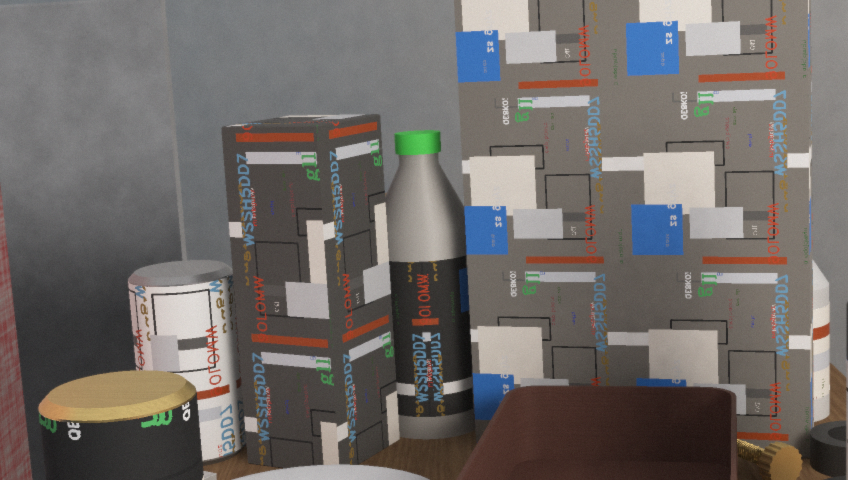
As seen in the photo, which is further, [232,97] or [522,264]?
[232,97]

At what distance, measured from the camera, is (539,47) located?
2.617 feet

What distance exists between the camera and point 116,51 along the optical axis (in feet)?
6.32

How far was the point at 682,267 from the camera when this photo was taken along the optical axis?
0.80m

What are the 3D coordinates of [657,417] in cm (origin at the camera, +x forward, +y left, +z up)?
(78.9, -13.8, -10.5)

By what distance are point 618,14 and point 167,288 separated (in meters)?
0.32

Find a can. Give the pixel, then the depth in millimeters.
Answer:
(194, 343), 824 millimeters

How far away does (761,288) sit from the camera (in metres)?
0.78

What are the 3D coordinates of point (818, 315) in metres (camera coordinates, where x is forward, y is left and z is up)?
(0.851, -0.252, -0.048)

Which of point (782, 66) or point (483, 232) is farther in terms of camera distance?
point (483, 232)

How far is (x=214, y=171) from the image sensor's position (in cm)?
363.0

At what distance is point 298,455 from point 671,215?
0.883ft

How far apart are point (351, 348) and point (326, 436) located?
5.5 centimetres

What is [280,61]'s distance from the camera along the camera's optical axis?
3.53 meters

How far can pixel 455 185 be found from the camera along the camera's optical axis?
11.401ft

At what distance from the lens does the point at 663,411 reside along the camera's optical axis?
2.583 feet

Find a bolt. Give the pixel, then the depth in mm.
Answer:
(772,459), 742 mm

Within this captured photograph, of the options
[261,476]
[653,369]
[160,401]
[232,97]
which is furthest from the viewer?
[232,97]

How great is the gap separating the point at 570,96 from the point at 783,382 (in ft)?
0.69
